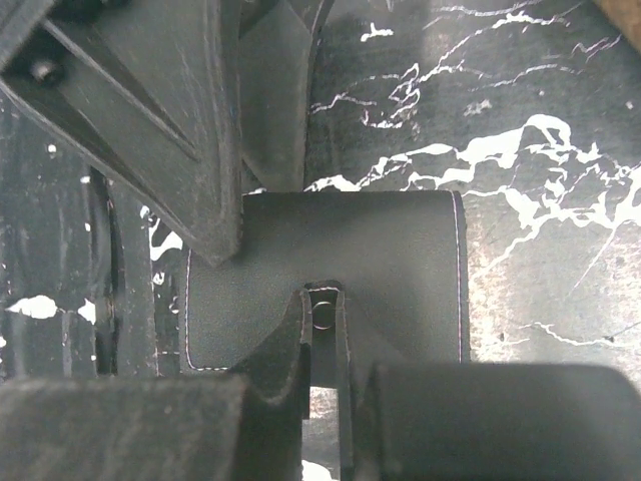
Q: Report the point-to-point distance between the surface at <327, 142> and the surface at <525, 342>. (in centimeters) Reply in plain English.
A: The distance is about 13.4 centimetres.
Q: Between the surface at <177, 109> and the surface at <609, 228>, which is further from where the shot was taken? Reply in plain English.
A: The surface at <609, 228> is deeper.
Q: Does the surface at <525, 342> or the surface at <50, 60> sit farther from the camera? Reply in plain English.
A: Probably the surface at <525, 342>.
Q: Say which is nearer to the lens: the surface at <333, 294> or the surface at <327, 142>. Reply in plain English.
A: Looks like the surface at <333, 294>.
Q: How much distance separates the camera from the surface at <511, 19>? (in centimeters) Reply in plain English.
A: 20.9 centimetres.
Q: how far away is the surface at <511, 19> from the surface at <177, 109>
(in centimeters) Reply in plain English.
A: Roughly 17.4 centimetres in a straight line.
